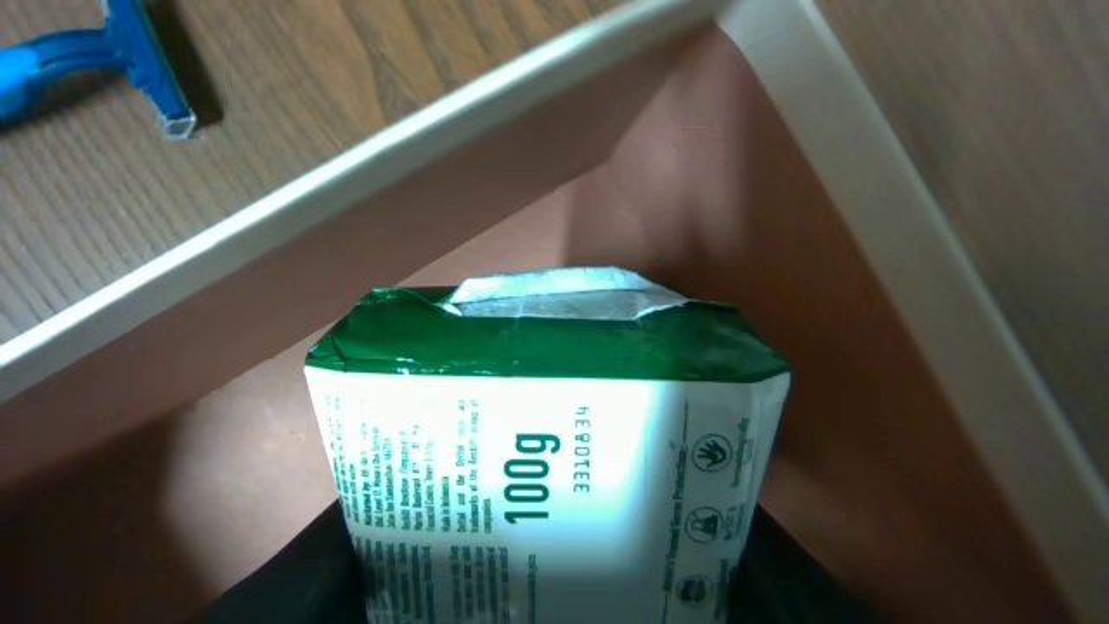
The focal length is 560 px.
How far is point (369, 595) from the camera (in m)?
0.07
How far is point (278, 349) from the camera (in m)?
0.14
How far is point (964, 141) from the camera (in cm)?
17.0
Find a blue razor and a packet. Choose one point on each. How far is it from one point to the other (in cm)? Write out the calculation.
Blue razor: pixel (116, 49), depth: about 13.5 cm
Packet: pixel (548, 401), depth: about 5.8 cm
Offset across the image: about 12.7 cm
Depth offset = 13.5 - 5.8 = 7.7 cm
Distance = sqrt(offset across the image^2 + depth offset^2) = sqrt(12.7^2 + 7.7^2) = 14.9 cm
